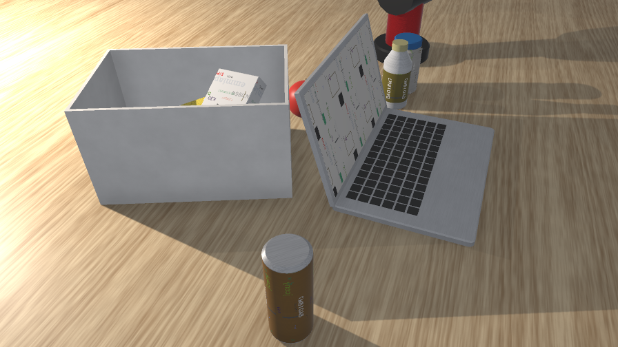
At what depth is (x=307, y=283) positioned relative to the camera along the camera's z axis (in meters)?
0.481

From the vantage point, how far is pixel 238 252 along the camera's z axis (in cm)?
64.9

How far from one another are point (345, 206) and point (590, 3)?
121.9 cm

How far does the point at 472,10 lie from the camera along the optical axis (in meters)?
1.383

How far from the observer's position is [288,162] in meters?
0.692

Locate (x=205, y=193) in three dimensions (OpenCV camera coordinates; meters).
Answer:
(-0.161, 0.031, 0.722)

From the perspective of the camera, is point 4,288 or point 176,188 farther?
point 176,188

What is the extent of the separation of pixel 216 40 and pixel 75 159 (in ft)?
1.794

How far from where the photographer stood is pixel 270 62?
2.624ft

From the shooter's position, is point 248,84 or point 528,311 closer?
point 528,311

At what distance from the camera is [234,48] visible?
0.781 m

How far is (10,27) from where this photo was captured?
51.39 inches

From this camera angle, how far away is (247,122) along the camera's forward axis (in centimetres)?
64.6

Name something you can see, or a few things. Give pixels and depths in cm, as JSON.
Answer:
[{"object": "box", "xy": [234, 89], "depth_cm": 70.1}, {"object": "can", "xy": [289, 286], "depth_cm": 47.0}, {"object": "laptop", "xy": [391, 149], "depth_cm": 81.7}, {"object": "bottle", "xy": [396, 75], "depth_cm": 89.8}]

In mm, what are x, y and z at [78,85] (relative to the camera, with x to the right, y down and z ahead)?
(-515, -198, 1038)

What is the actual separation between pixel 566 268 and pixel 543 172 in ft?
0.692

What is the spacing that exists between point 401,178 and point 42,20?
1.190m

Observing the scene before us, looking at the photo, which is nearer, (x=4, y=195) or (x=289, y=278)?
(x=289, y=278)
